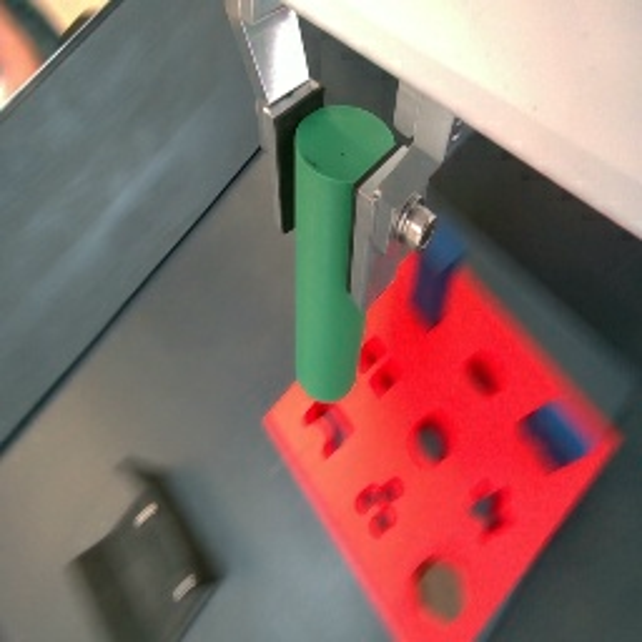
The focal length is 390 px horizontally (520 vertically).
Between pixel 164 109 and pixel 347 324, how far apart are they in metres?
0.458

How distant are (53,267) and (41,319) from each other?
0.052 meters

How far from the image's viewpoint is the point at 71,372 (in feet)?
1.665

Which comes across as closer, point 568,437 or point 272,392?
point 568,437

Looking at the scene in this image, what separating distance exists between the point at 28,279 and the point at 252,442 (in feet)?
1.030

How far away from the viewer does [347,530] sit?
357 millimetres

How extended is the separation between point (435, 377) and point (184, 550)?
0.895 ft

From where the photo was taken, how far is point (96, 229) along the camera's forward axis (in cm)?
49.5

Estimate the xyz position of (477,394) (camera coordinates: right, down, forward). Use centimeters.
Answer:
(15.7, 5.3, 37.3)

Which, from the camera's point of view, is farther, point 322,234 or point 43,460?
point 43,460

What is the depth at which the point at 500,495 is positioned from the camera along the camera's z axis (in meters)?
0.351

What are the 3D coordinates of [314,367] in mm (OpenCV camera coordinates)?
(0, 16, 175)

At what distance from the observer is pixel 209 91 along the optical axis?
0.526m

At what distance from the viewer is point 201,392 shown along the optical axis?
472 mm

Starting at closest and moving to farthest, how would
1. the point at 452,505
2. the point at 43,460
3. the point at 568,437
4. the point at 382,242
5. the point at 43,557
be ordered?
the point at 382,242
the point at 568,437
the point at 452,505
the point at 43,557
the point at 43,460

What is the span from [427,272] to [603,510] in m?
0.232

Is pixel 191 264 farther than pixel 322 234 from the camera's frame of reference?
Yes

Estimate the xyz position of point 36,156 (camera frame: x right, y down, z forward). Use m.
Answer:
(-0.333, -0.148, 0.464)

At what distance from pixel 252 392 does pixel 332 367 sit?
11.93 inches

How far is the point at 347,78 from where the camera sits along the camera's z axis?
51.2 cm

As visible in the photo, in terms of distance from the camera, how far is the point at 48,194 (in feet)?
1.551

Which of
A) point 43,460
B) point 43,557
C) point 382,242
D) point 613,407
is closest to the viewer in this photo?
point 382,242

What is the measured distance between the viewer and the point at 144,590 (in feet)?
1.347
